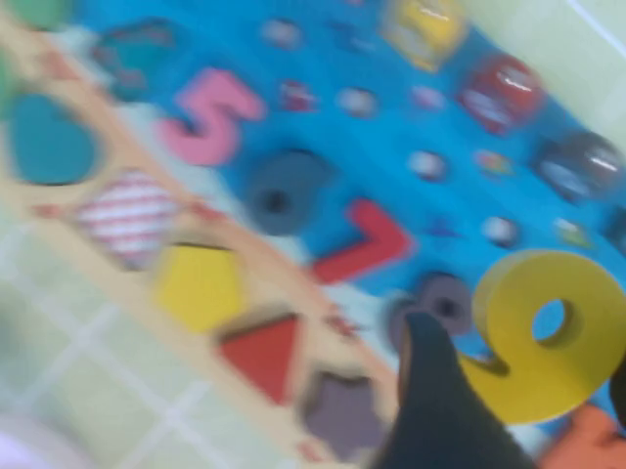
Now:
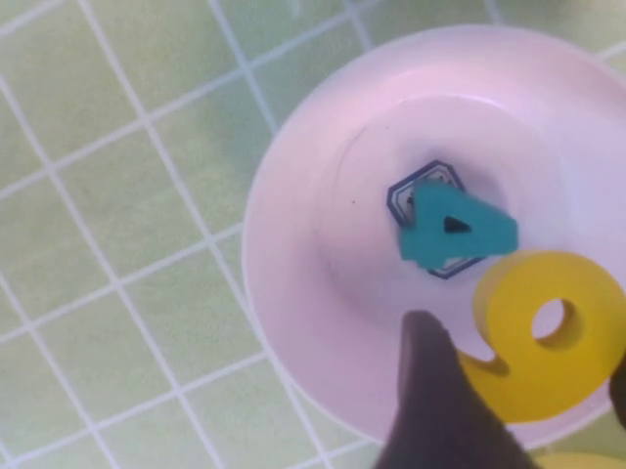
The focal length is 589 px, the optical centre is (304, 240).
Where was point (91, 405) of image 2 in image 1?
out of view
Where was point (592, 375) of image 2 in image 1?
moved
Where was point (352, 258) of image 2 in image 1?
out of view
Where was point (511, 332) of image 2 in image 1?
moved
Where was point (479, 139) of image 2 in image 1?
[18, 452]
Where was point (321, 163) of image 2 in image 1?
out of view
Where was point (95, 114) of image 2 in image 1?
out of view
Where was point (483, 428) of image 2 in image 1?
on the gripper
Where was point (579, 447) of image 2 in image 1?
out of view
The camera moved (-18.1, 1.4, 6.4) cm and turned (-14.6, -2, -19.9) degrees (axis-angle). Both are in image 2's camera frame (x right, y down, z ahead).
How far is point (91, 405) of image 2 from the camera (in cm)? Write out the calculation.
Match in image 1: out of view, so can't triangulate
Estimated depth ≈ 23.9 cm
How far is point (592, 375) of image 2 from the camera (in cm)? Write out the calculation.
Match in image 1: it moved, so can't triangulate
Estimated depth ≈ 11.9 cm
